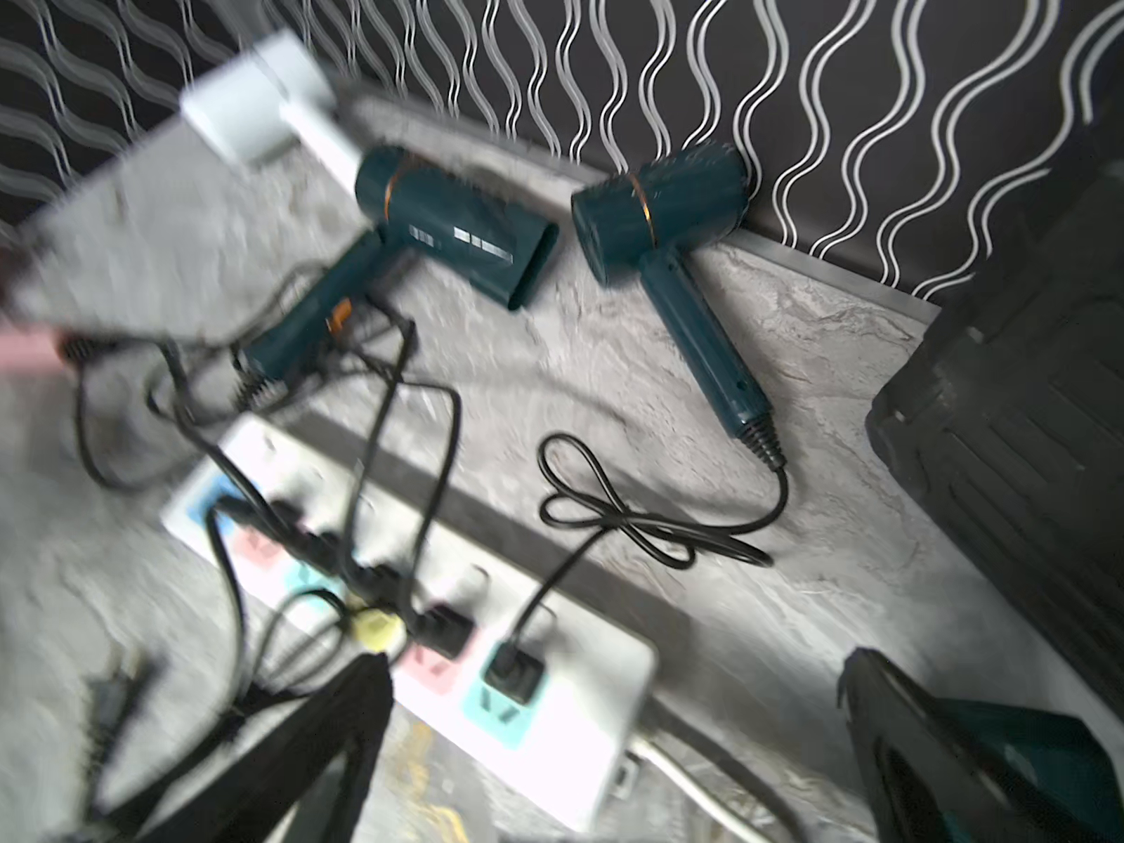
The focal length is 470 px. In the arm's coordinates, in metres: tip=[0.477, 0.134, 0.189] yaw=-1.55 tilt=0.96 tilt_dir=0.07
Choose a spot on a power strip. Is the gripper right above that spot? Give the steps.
Power strip: pixel (552, 745)
Spot straight below the gripper: (654, 688)
Gap right in the picture ≈ -0.046 m
Gap up in the picture ≈ -0.022 m
Picture right, in the arm's axes = (cos(yaw), sin(yaw)) = (cos(-1.55), sin(-1.55)) = (0.021, -1.000)
Picture up, in the arm's axes = (-sin(yaw), cos(yaw)) = (1.000, 0.021)
Move = gap right × picture right + gap up × picture up = -0.046 × (0.021, -1.000) + (-0.022) × (1.000, 0.021) = (-0.023, 0.046) m
Target = tip + move = (0.477, 0.134) + (-0.023, 0.046) = (0.454, 0.180) m
Distance to move = √((-0.023)² + 0.046²) = 0.051 m
Lined up (within 0.02 m)? 0.051 ≥ 0.02, so no
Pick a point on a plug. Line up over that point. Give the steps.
Plug: pixel (514, 671)
Spot straight below the gripper: (654, 688)
Gap right in the picture ≈ -0.064 m
Gap up in the picture ≈ 0.005 m
Picture right, in the arm's axes = (cos(yaw), sin(yaw)) = (cos(-1.55), sin(-1.55)) = (0.021, -1.000)
Picture up, in the arm's axes = (-sin(yaw), cos(yaw)) = (1.000, 0.021)
Move = gap right × picture right + gap up × picture up = -0.064 × (0.021, -1.000) + 0.005 × (1.000, 0.021) = (0.004, 0.064) m
Target = tip + move = (0.477, 0.134) + (0.004, 0.064) = (0.481, 0.198) m
Distance to move = √(0.004² + 0.064²) = 0.064 m
Lined up to begin with (within 0.02 m)? 0.064 ≥ 0.02, so no
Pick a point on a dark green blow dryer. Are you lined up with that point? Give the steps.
Dark green blow dryer: pixel (650, 215)
Spot straight below the gripper: (654, 688)
Gap right in the picture ≈ 0.003 m
Gap up in the picture ≈ 0.256 m
Picture right, in the arm's axes = (cos(yaw), sin(yaw)) = (cos(-1.55), sin(-1.55)) = (0.021, -1.000)
Picture up, in the arm's axes = (-sin(yaw), cos(yaw)) = (1.000, 0.021)
Move = gap right × picture right + gap up × picture up = 0.003 × (0.021, -1.000) + 0.256 × (1.000, 0.021) = (0.256, 0.002) m
Target = tip + move = (0.477, 0.134) + (0.256, 0.002) = (0.733, 0.136) m
Distance to move = √(0.256² + 0.002²) = 0.256 m
Lined up (within 0.02 m)? 0.256 ≥ 0.02, so no
